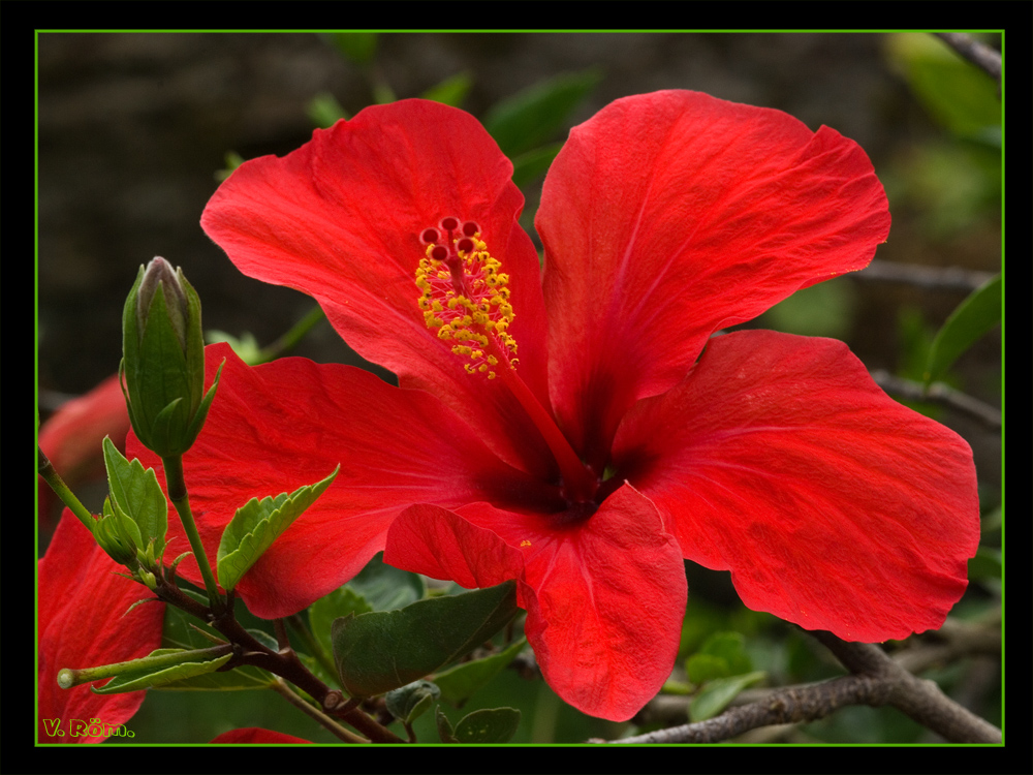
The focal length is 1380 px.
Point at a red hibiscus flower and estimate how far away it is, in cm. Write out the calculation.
Position in the image: (583, 382)
Endpoints: (205, 227), (973, 482)
Apparent size = √((973 − 205)² + (482 − 227)²) = 809 px
Actual size ≈ 12.6 cm
Depth = focal length × actual size ÷ apparent size = 1380 × 12.6 ÷ 809 = 21.5 cm
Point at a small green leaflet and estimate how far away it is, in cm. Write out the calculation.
Position in the image: (164, 672)
Endpoints: (92, 690), (231, 653)
Apparent size = √((231 − 92)² + (690 − 653)²) = 144 px
Actual size ≈ 1.9 cm
Depth = focal length × actual size ÷ apparent size = 1380 × 1.9 ÷ 144 = 18.2 cm
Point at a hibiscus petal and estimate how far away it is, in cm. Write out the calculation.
Position in the image: (305, 450)
Endpoints: (159, 481), (546, 493)
Apparent size = √((546 − 159)² + (493 − 481)²) = 387 px
Actual size ≈ 5.9 cm
Depth = focal length × actual size ÷ apparent size = 1380 × 5.9 ÷ 387 = 21.0 cm
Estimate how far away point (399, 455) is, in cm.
21.6
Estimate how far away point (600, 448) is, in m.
0.23
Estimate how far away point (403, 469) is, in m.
0.22
